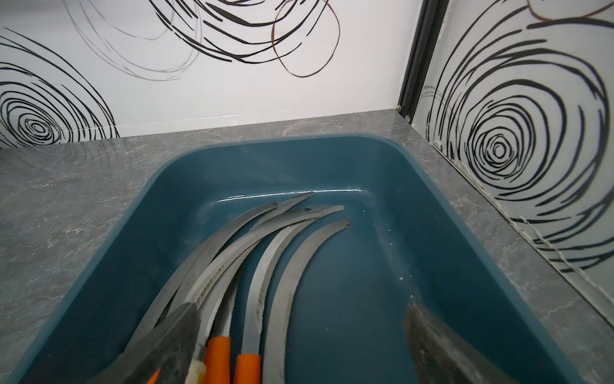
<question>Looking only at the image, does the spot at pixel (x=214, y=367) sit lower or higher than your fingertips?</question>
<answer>The spot at pixel (x=214, y=367) is lower in the image.</answer>
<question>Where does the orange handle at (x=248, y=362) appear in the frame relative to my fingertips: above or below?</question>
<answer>The orange handle at (x=248, y=362) appears below the fingertips in the frame.</answer>
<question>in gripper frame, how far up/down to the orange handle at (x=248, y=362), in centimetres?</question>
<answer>The up/down move of the end effector in its own frame that lines it up with the orange handle at (x=248, y=362) is 6.8 centimetres down.</answer>
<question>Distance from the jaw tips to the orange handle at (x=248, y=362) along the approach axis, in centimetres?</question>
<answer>Around 1.7 centimetres to go.</answer>
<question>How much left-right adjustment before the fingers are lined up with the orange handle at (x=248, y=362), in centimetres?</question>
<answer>3.6 centimetres to the left to line up with the orange handle at (x=248, y=362).</answer>
